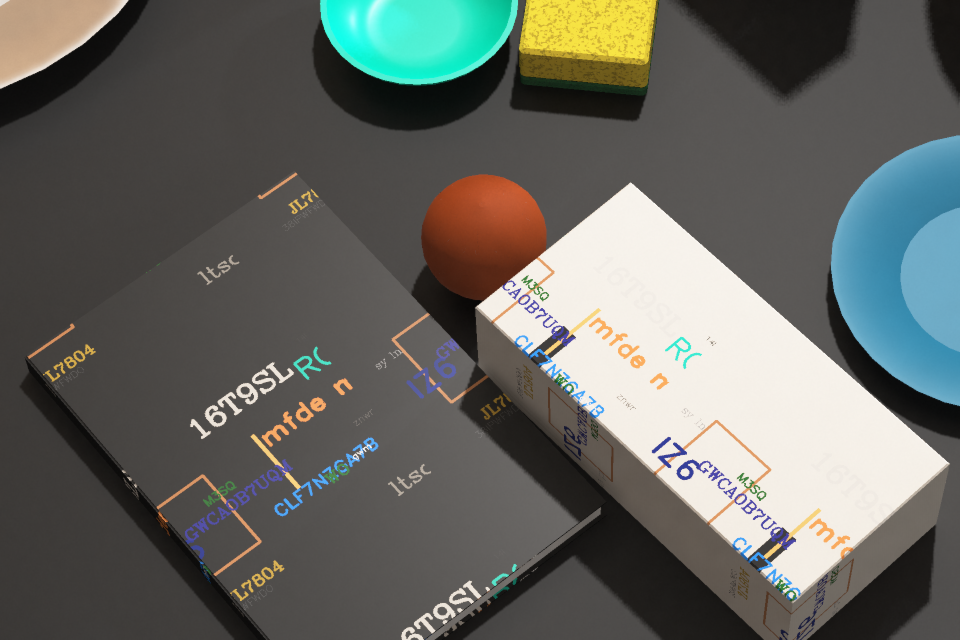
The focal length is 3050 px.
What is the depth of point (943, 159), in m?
1.407
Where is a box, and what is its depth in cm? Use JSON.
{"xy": [709, 417], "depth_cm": 129.2}
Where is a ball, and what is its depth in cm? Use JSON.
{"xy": [481, 234], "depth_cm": 134.6}
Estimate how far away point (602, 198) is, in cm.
141.7
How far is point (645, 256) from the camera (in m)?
1.332
